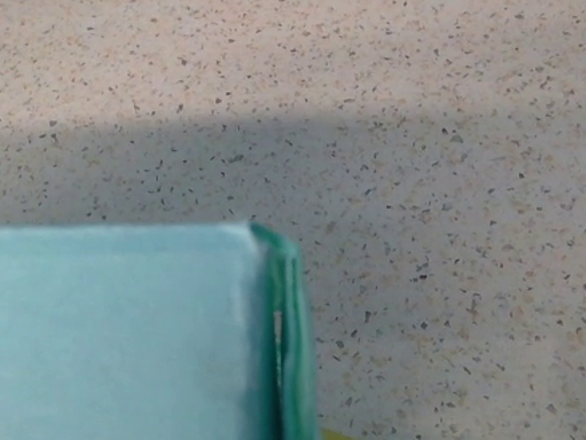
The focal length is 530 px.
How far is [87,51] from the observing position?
0.304 meters

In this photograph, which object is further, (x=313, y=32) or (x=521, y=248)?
(x=313, y=32)

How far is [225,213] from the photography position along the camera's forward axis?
9.42 inches

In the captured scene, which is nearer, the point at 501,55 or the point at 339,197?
the point at 339,197

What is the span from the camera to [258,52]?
28.4 centimetres

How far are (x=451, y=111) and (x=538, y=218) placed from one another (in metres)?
0.064

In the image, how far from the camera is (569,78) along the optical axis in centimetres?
25.0

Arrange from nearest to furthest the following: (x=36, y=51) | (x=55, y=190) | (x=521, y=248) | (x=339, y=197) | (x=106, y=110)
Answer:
1. (x=521, y=248)
2. (x=339, y=197)
3. (x=55, y=190)
4. (x=106, y=110)
5. (x=36, y=51)

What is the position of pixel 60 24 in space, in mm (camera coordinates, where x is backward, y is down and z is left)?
(-319, -118, 141)

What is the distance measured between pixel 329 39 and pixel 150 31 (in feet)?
0.342

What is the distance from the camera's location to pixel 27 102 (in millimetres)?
292

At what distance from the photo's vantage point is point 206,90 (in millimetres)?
277

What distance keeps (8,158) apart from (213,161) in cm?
11.4

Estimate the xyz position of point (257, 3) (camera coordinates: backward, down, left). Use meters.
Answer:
(-0.303, -0.122, 0.020)

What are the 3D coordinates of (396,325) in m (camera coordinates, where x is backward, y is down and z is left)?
(-0.205, 0.042, -0.040)

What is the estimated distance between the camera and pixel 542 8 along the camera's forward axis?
0.893 ft

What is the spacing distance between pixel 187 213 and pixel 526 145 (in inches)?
6.05

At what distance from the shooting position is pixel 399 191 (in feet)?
0.764

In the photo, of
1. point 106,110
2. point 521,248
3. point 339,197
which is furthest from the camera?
point 106,110

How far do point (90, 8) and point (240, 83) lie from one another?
0.122m

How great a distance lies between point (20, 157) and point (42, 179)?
22 mm

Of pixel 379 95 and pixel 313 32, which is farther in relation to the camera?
pixel 313 32

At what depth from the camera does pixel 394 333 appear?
0.667ft
